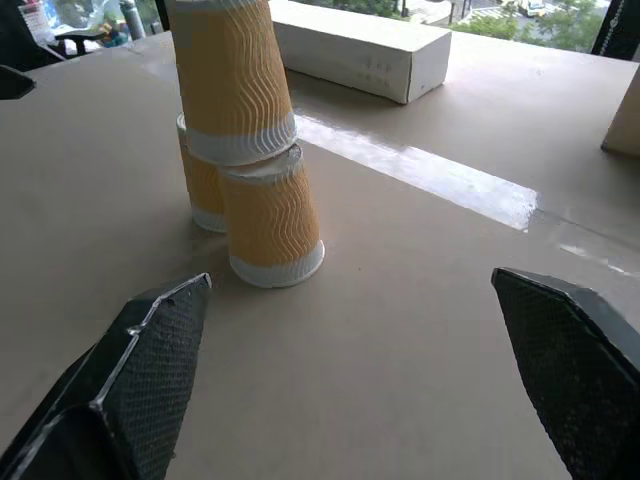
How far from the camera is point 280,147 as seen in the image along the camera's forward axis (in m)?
0.227

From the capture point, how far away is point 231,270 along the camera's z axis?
11.76 inches

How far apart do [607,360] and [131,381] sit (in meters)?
0.076

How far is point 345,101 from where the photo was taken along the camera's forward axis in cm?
51.2

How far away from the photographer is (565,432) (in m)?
0.072

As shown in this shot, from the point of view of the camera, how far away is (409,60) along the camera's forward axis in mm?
434

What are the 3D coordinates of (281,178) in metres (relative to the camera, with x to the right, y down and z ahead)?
(-0.020, -0.036, 0.228)

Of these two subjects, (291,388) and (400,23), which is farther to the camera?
(400,23)

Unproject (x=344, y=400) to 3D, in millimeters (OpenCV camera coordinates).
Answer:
(16, 87, 215)

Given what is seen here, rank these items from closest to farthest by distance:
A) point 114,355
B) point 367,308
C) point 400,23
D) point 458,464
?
point 114,355
point 458,464
point 367,308
point 400,23

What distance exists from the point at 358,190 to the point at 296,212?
0.433 feet

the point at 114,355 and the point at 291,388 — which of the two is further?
the point at 291,388

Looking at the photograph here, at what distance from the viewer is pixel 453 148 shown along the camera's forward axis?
1.334 feet

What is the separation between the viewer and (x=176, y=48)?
0.205 metres

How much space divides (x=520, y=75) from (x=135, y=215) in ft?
1.706

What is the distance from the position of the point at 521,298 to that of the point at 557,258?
0.231 meters

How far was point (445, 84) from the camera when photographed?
20.59 inches

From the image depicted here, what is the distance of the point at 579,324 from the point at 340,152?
0.367 metres

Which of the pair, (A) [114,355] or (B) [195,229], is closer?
(A) [114,355]

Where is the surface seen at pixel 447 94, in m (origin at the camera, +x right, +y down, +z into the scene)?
(0.169, -0.188, 0.502)

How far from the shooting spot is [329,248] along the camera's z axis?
1.011ft

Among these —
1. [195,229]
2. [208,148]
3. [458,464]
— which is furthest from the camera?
[195,229]

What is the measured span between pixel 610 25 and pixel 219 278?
87.7cm
